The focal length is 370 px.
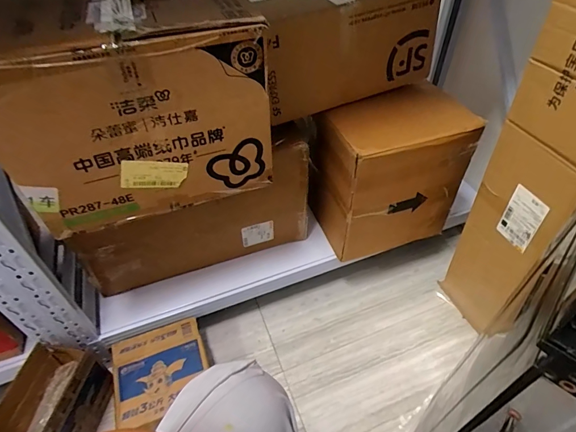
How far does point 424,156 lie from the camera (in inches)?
29.56

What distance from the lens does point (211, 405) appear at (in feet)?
1.383

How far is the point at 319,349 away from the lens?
948 mm

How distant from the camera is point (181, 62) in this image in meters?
0.485

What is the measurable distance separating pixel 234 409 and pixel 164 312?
544 mm

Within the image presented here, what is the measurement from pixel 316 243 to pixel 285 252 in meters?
0.090

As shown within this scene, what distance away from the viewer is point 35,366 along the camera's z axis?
0.786 meters

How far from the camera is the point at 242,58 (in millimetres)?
517

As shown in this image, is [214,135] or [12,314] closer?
[214,135]

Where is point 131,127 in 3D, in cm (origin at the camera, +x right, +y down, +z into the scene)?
(-22.7, -12.9, 53.8)

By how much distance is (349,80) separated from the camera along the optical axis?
78.9 centimetres

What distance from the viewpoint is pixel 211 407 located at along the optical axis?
419 millimetres

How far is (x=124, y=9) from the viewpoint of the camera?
0.532 metres

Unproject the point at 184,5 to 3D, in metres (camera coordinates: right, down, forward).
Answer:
(-0.157, -0.323, 0.559)

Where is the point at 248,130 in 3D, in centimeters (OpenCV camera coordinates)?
(-6.4, -14.2, 60.5)

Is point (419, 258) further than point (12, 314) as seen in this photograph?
Yes

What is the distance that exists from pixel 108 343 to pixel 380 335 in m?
0.669

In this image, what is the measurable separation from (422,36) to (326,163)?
0.348 meters

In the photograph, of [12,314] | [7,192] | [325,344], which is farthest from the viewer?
[325,344]

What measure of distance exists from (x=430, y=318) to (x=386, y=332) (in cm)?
13.2

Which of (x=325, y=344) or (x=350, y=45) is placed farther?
(x=325, y=344)

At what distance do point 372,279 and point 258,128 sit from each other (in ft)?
2.173

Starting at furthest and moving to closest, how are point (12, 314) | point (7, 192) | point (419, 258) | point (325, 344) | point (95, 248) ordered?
1. point (419, 258)
2. point (325, 344)
3. point (95, 248)
4. point (12, 314)
5. point (7, 192)
